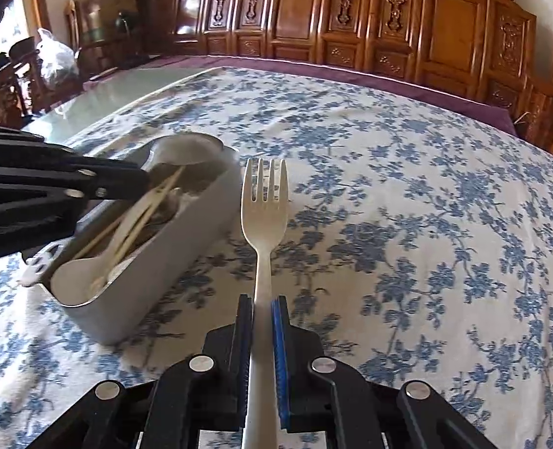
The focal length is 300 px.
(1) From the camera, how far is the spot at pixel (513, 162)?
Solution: ~38.4 centimetres
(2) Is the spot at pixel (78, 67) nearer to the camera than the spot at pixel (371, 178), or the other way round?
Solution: the spot at pixel (371, 178)
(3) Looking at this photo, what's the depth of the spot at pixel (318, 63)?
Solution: ~122.0 centimetres
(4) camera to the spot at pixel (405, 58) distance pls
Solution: ~101.5 centimetres
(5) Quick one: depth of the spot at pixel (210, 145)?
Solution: ~29.9 centimetres
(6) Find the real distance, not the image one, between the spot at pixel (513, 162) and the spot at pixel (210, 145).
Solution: ~47.4 centimetres
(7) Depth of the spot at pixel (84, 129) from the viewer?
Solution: ~50.6 centimetres
